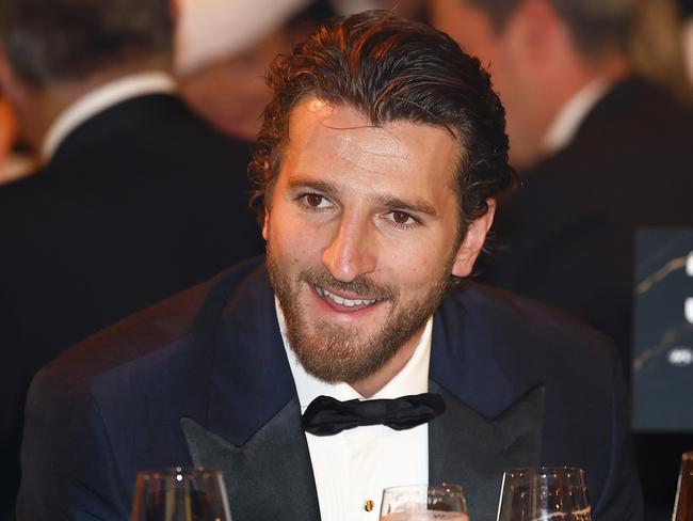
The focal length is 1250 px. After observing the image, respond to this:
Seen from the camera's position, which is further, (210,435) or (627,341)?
(627,341)

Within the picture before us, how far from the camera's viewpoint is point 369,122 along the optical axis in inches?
96.4

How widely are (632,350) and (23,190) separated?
210cm

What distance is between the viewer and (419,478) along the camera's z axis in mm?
2682

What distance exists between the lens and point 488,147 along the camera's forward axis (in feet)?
8.82

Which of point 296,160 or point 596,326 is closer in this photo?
point 296,160

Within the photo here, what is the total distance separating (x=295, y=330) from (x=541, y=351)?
0.71 m

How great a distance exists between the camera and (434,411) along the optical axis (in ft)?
8.55

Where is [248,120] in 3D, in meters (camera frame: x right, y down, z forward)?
(-0.35, -0.50, 4.43)

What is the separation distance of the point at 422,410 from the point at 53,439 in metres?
0.75

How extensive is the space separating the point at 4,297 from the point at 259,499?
1343 millimetres

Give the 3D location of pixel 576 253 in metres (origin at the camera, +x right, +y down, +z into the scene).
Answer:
(0.85, -0.03, 4.64)

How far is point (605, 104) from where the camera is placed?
4.80 metres

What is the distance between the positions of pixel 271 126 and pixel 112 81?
1.16 metres

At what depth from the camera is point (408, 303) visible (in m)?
2.51

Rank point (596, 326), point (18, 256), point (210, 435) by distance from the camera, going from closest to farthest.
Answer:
point (210, 435) → point (18, 256) → point (596, 326)

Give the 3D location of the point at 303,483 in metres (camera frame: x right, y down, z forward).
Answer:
(-0.08, 0.43, 2.42)

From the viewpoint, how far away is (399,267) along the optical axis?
96.7 inches

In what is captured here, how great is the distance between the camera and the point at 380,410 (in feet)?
8.41

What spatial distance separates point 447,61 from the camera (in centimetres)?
255

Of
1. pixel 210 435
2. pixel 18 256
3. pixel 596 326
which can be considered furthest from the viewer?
pixel 596 326

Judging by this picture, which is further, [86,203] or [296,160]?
[86,203]

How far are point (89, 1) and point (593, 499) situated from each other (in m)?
2.02
